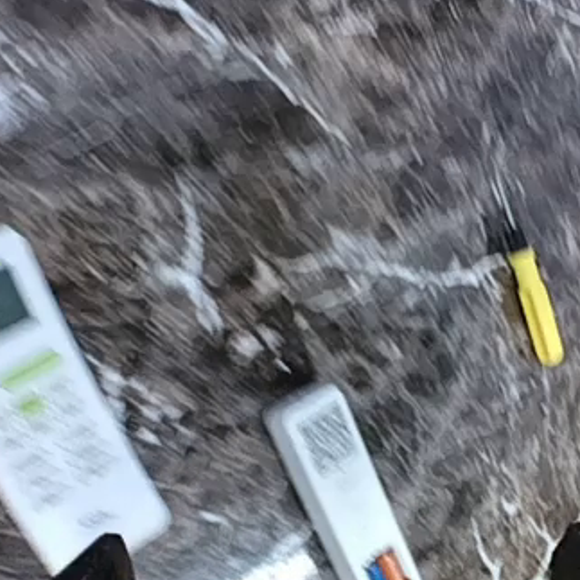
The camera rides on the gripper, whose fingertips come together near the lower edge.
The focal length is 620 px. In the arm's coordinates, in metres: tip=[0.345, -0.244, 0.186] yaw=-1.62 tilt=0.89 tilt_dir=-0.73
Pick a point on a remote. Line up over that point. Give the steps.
Remote: at (49, 444)
Going straight down, the gripper lands at: (88, 457)
Error right in the image: about -0.016 m
Error up in the image: about 0.005 m
Image right, in the arm's axes = (cos(yaw), sin(yaw)) = (cos(-1.62), sin(-1.62)) = (-0.049, -0.999)
Image up, in the arm's axes = (-sin(yaw), cos(yaw)) = (0.999, -0.049)
Move = error right * image right + error up * image up = -0.016 * (-0.049, -0.999) + 0.005 * (0.999, -0.049) = (0.006, 0.016) m
Target = tip + move = (0.345, -0.244) + (0.006, 0.016) = (0.351, -0.228) m
Length of the move = sqrt(0.006^2 + 0.016^2) = 0.017 m
Already lined up (within 0.02 m)? 0.017 < 0.02, so yes
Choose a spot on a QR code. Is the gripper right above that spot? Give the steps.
QR code: at (329, 439)
Going straight down, the gripper lands at: (88, 457)
Error right in the image: about 0.112 m
Error up in the image: about 0.004 m
Image right, in the arm's axes = (cos(yaw), sin(yaw)) = (cos(-1.62), sin(-1.62)) = (-0.049, -0.999)
Image up, in the arm's axes = (-sin(yaw), cos(yaw)) = (0.999, -0.049)
Move = error right * image right + error up * image up = 0.112 * (-0.049, -0.999) + 0.004 * (0.999, -0.049) = (-0.001, -0.112) m
Target = tip + move = (0.345, -0.244) + (-0.001, -0.112) = (0.344, -0.356) m
Length of the move = sqrt((-0.001)^2 + (-0.112)^2) = 0.112 m
Lined up (within 0.02 m)? 0.112 >= 0.02, so no
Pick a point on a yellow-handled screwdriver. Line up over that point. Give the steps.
Yellow-handled screwdriver: at (536, 300)
Going straight down, the gripper lands at: (88, 457)
Error right in the image: about 0.291 m
Error up in the image: about 0.080 m
Image right, in the arm's axes = (cos(yaw), sin(yaw)) = (cos(-1.62), sin(-1.62)) = (-0.049, -0.999)
Image up, in the arm's axes = (-sin(yaw), cos(yaw)) = (0.999, -0.049)
Move = error right * image right + error up * image up = 0.291 * (-0.049, -0.999) + 0.080 * (0.999, -0.049) = (0.066, -0.295) m
Target = tip + move = (0.345, -0.244) + (0.066, -0.295) = (0.411, -0.539) m
Length of the move = sqrt(0.066^2 + (-0.295)^2) = 0.302 m
Already lined up (within 0.02 m)? 0.302 >= 0.02, so no
